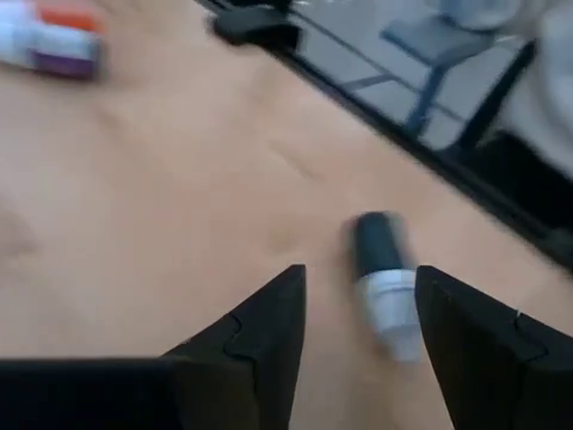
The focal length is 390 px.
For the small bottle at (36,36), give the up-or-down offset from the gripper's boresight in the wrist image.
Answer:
2.8 inches up
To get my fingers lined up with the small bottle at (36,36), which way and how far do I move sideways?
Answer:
5.0 inches left
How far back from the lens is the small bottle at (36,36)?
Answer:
roughly 6.0 inches
